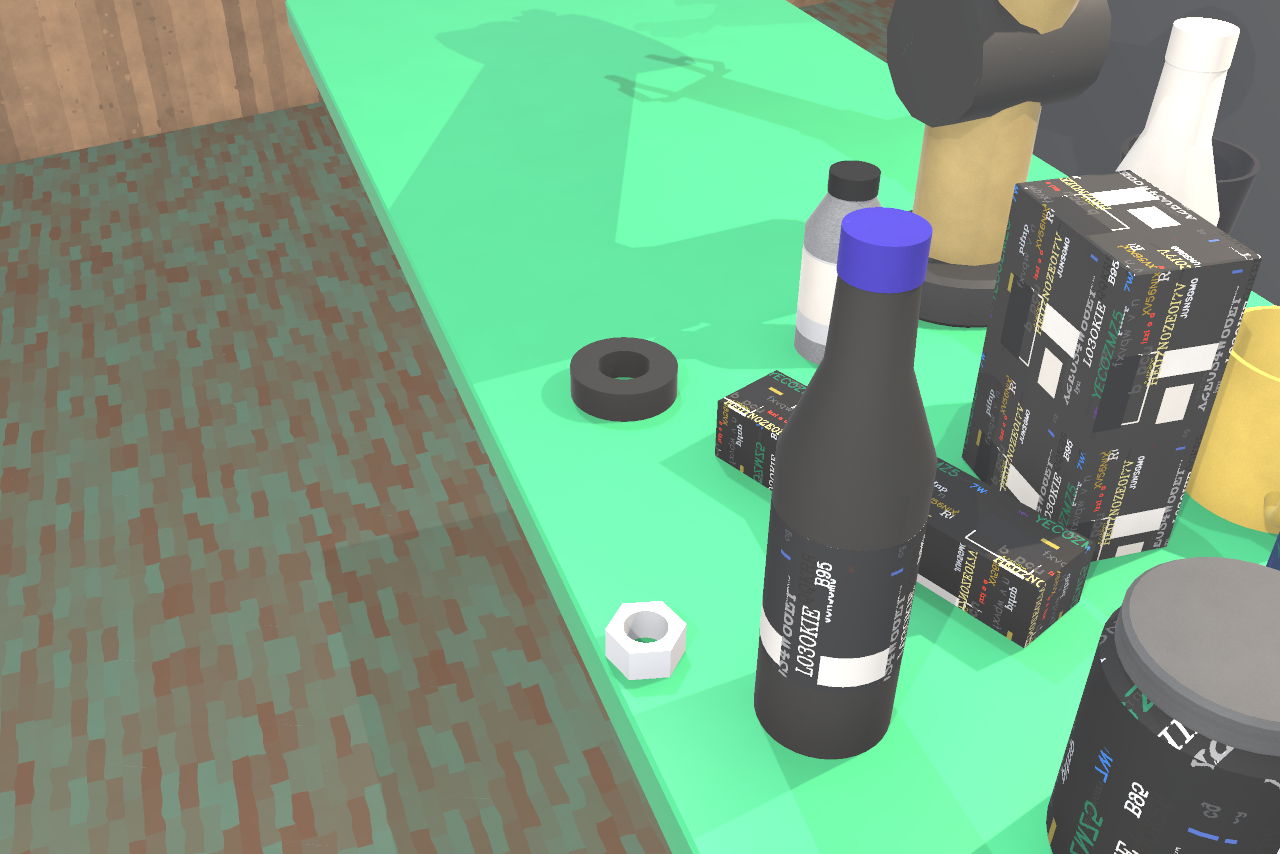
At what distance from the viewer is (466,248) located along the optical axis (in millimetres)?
901

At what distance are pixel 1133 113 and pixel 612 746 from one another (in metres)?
0.97

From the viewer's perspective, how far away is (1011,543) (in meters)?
0.57

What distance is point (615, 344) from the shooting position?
75.6 centimetres

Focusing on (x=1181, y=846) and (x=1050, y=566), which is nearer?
(x=1181, y=846)

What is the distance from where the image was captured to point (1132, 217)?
22.38 inches

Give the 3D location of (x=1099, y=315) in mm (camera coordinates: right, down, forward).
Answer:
(205, -50, 551)

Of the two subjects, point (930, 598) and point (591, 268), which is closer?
point (930, 598)

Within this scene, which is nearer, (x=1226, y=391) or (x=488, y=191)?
(x=1226, y=391)

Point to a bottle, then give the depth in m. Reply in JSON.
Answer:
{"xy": [850, 504], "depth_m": 0.442}

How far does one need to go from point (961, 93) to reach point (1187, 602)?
39.8cm

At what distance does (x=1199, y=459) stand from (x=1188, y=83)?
0.20 meters

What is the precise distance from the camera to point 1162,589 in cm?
43.0

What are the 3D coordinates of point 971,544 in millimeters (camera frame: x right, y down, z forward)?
(154, 55, 575)

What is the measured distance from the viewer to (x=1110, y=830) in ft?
1.43

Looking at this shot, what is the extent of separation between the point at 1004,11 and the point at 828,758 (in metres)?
0.44

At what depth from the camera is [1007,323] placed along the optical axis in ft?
2.05

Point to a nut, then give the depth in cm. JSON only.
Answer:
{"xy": [645, 626], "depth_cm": 57.3}

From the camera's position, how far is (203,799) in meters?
1.51
